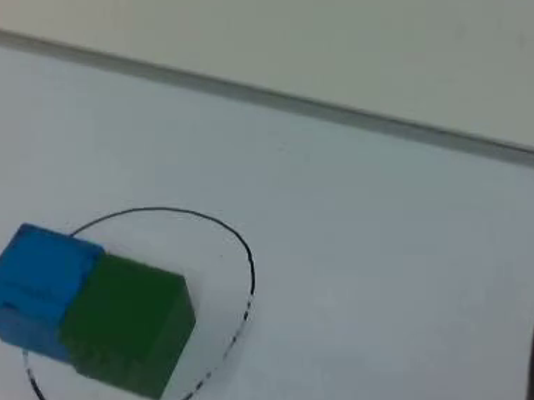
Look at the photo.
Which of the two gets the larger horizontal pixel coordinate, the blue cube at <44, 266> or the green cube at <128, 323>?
The green cube.
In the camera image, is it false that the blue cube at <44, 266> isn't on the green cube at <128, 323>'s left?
Yes.
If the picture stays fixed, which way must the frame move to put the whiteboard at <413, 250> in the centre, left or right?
Right.
